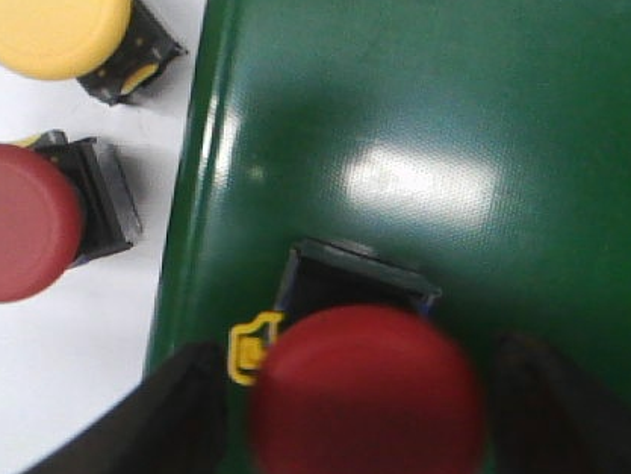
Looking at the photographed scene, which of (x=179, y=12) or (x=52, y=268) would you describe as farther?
(x=179, y=12)

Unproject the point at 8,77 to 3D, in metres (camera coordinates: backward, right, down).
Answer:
(-0.248, -0.100, -0.052)

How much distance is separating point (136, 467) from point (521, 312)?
0.127 m

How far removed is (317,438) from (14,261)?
9.3 centimetres

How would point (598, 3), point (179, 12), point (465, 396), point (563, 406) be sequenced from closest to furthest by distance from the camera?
point (563, 406) → point (465, 396) → point (598, 3) → point (179, 12)

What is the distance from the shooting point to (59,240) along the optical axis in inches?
7.11

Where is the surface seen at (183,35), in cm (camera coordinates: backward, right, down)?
(-24.5, -4.3, -6.6)

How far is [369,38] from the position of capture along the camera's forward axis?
18.1cm

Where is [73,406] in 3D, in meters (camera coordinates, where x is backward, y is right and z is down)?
(-0.259, -0.082, 0.057)

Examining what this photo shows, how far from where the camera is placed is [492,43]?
7.15 inches

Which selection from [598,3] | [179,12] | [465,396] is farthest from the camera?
[179,12]

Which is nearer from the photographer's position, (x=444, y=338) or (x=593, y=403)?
(x=593, y=403)

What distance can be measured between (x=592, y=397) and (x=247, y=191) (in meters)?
0.109

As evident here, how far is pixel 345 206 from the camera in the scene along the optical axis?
187mm

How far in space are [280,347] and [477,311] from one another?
0.071 m

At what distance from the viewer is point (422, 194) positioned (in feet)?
0.612

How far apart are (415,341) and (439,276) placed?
58 mm

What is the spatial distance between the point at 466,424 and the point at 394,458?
0.046ft

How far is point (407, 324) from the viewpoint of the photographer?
0.137 meters

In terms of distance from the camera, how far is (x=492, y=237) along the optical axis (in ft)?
0.616

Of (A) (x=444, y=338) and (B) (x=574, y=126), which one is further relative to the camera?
(B) (x=574, y=126)

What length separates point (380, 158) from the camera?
0.185 m

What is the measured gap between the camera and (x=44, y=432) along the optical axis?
260mm
